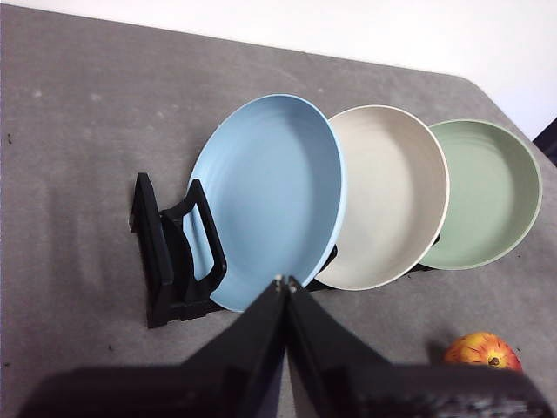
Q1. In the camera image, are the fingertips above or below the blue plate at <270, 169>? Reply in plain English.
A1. The fingertips appear below the blue plate at <270, 169> in the camera image.

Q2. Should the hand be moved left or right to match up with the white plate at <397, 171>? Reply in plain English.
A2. Right, that's it.

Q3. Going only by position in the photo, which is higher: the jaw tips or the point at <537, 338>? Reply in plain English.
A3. In the photo, the jaw tips appear higher than the point at <537, 338>.

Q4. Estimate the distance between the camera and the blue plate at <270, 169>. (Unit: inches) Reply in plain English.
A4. 15.3 inches.

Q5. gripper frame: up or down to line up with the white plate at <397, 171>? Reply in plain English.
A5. You'd move down.

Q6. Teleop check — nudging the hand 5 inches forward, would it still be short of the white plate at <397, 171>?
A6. yep

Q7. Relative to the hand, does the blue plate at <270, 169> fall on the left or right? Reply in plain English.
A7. Should be left.

